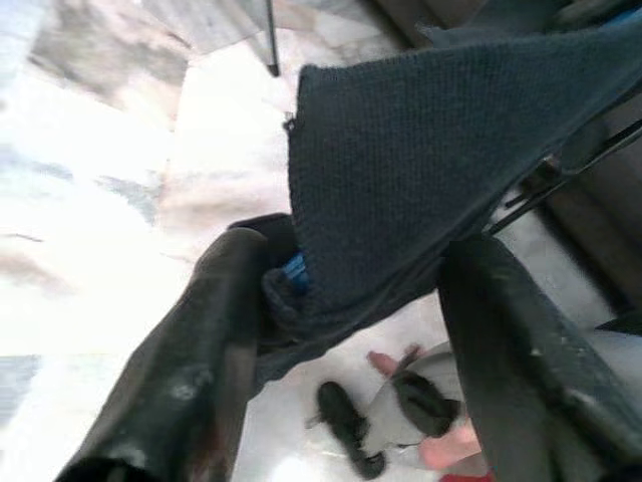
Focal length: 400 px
**Question:** Distance between the point at (441,72) and the point at (201,99) please
Give it in meters. Number only.
**Answer:** 1.000

**Question:** Please tell me the depth of the point at (329,328) as seen from the camera. Give it in meters. Number only.
**Answer:** 0.082

**Question:** Looking at this photo, what's the depth of the point at (201,99)? Give it in meters. Number only.
**Answer:** 0.961

**Question:** Would you say the point at (441,72) sits under 0.1 m away from the camera?
**Answer:** yes

**Question:** What is the depth value of the point at (404,130)? Give it in meters. Number only.
**Answer:** 0.069

